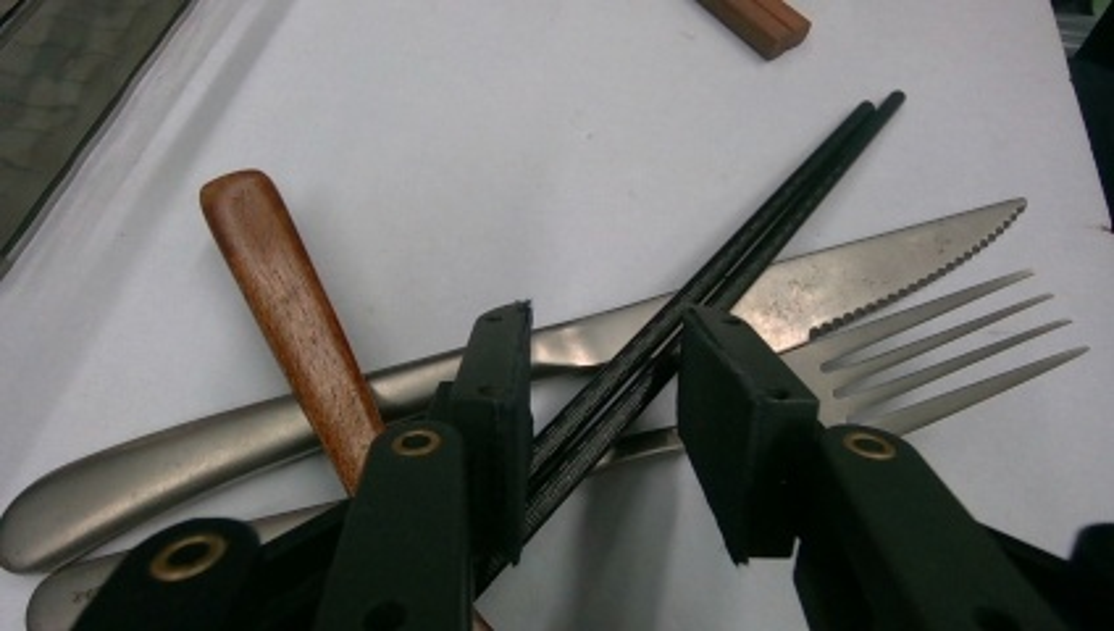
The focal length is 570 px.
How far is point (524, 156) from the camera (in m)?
0.150
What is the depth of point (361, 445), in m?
0.106
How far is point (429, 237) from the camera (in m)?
0.139
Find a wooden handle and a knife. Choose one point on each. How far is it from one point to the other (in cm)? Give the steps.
Wooden handle: pixel (248, 219), depth ≈ 12.3 cm
Knife: pixel (98, 495), depth ≈ 10.8 cm
Gap in the image plane ≈ 5.9 cm
Depth gap = 12.3 - 10.8 = 1.5 cm
Straight-line distance = √(gap in the image plane² + depth gap²) = √(5.9² + 1.5²) = 6.1 cm
